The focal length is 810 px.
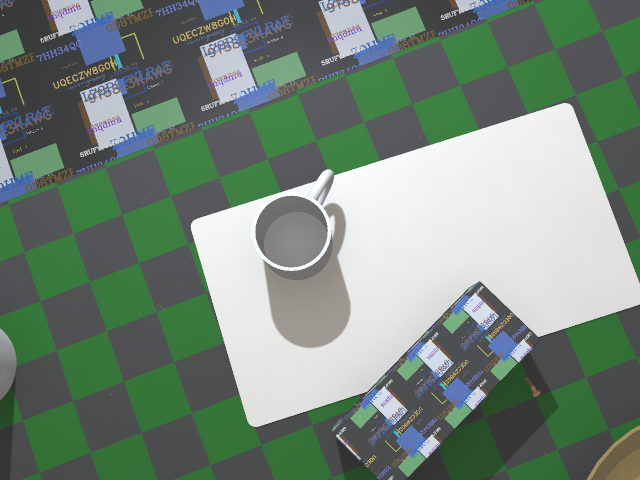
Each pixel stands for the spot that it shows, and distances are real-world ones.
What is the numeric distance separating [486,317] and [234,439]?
26.4 centimetres

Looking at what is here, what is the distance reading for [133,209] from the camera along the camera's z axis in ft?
2.637

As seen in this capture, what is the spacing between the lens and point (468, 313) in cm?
70.8

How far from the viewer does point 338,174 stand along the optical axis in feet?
2.629

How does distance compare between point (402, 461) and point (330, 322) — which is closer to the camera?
point (402, 461)

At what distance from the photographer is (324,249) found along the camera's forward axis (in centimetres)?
70.9

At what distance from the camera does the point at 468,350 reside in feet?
2.308

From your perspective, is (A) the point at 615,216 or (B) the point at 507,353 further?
(A) the point at 615,216

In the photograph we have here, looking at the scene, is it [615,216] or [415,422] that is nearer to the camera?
[415,422]

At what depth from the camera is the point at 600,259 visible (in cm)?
78.1

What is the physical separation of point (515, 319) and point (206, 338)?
0.291m

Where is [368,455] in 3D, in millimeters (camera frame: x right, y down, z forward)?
(41, 184, 693)

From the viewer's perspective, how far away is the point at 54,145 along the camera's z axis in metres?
1.495

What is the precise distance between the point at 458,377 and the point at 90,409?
35.0 centimetres

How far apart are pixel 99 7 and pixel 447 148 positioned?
3.201ft

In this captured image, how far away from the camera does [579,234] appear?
0.785 meters

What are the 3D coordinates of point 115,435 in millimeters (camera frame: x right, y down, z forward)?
(-195, 186, 772)
